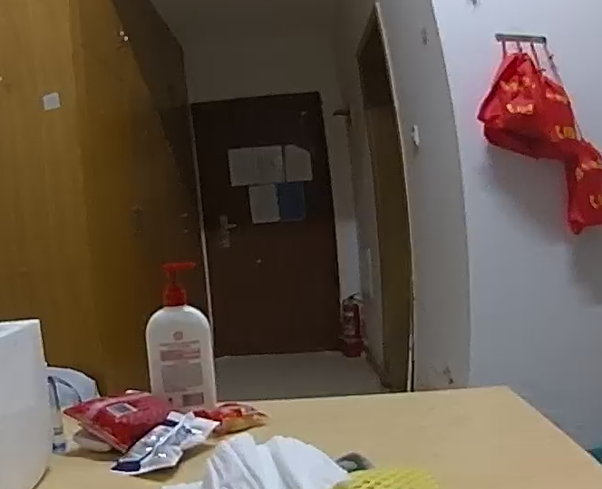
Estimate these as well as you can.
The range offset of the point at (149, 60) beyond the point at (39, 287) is 1.28 m.
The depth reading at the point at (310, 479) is 0.40 m.
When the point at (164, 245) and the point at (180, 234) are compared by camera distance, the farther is the point at (180, 234).
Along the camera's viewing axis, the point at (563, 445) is 0.53 m out.
